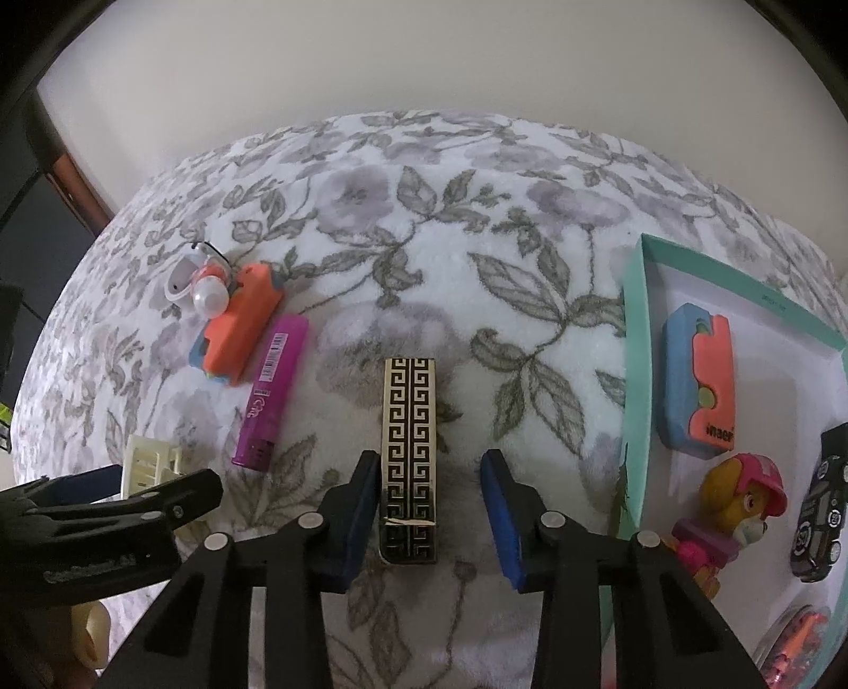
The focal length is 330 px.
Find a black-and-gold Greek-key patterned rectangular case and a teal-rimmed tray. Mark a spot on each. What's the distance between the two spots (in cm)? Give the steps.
Black-and-gold Greek-key patterned rectangular case: at (409, 451), depth ~ 11.5 cm
Teal-rimmed tray: at (636, 371), depth ~ 11.6 cm
Offset across the image ~ 9.8 cm
Depth offset = 11.6 - 11.5 = 0.1 cm
Distance = sqrt(offset across the image**2 + depth offset**2) = sqrt(9.8**2 + 0.1**2) = 9.8 cm
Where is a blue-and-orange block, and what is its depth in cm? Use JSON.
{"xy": [698, 391], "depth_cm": 10.3}
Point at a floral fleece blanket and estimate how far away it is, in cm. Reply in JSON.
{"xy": [371, 221], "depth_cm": 19.6}
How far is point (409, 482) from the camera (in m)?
0.109
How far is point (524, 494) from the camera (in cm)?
8.9
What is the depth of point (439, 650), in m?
0.095
